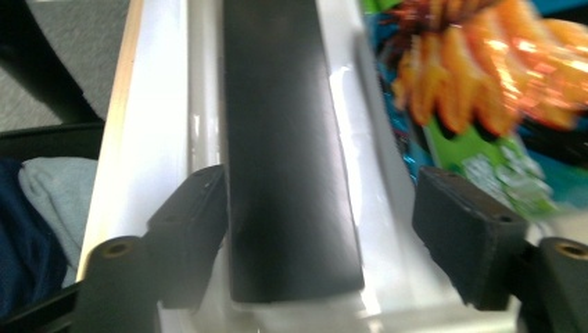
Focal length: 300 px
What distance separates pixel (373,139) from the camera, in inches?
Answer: Approx. 7.4in.
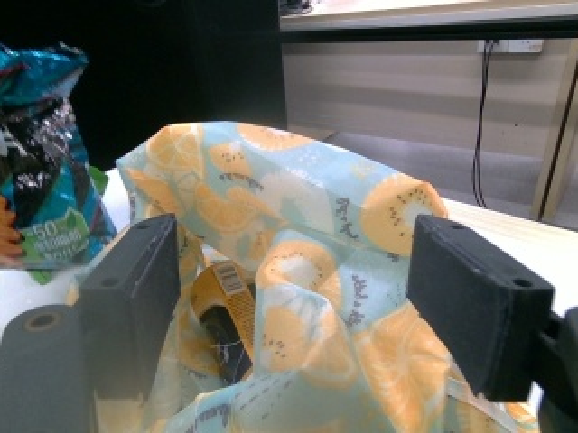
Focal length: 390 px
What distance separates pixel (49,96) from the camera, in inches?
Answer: Approx. 10.8in.
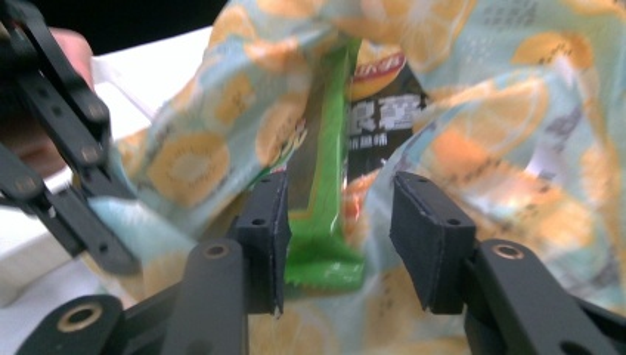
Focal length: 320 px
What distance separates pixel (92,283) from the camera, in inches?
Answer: Approx. 9.4in.
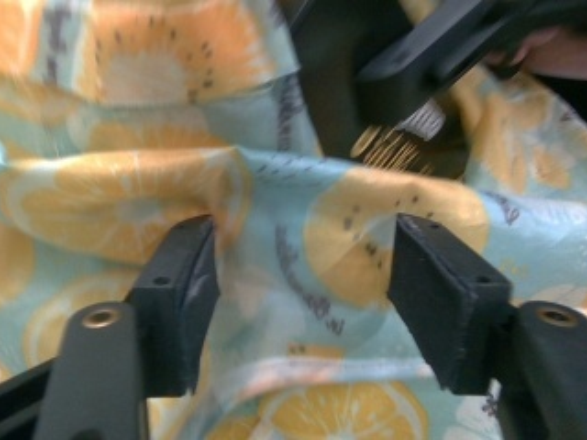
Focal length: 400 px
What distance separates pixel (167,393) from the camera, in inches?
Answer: Approx. 2.9in.
